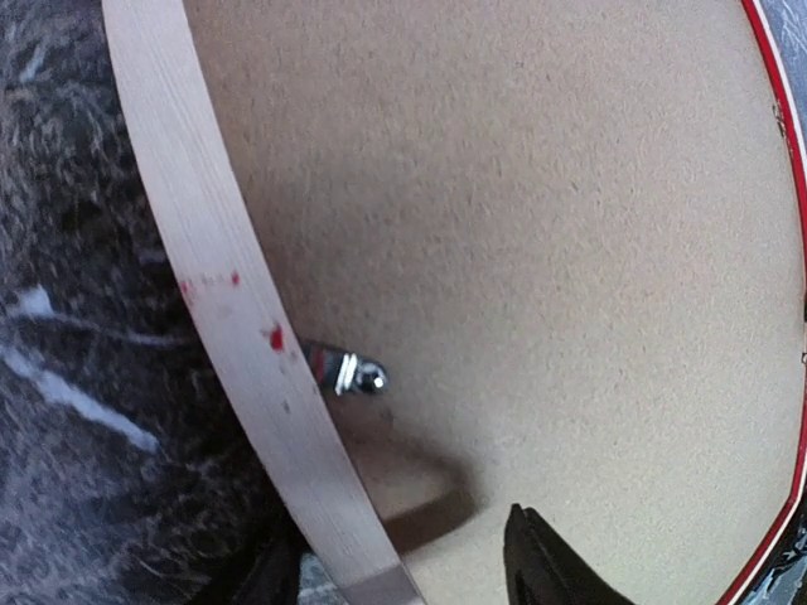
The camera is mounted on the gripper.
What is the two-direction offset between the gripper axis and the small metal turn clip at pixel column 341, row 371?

0.013 m to the left, then 0.038 m up

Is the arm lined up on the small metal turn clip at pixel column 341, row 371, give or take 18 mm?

No

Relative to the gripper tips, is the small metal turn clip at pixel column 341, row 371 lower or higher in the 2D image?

Higher

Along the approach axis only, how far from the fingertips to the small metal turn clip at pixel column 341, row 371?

0.014 m

